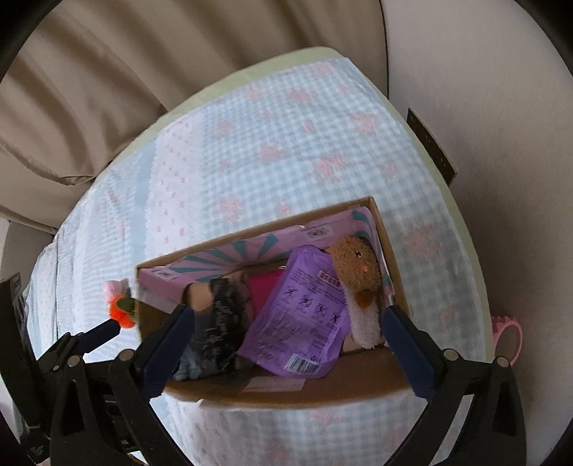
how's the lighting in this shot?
fairly dim and soft

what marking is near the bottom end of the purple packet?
a white barcode label

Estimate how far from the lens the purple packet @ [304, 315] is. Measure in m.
0.233 m

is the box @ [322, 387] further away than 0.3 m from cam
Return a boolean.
false

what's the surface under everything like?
it's a table covered with a light, checked cloth.

